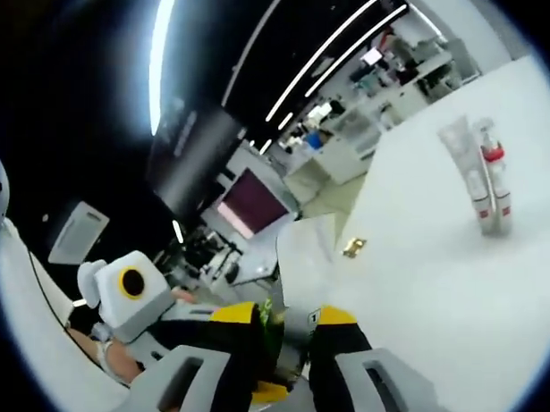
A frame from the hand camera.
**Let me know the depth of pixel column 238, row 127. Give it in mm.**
489 mm.

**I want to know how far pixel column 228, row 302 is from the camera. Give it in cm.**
152.9 cm.

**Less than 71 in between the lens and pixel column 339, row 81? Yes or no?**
No.

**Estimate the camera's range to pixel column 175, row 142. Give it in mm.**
607 mm.

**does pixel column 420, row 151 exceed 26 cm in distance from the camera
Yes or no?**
Yes.

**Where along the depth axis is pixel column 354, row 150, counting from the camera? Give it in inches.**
74.3 in.

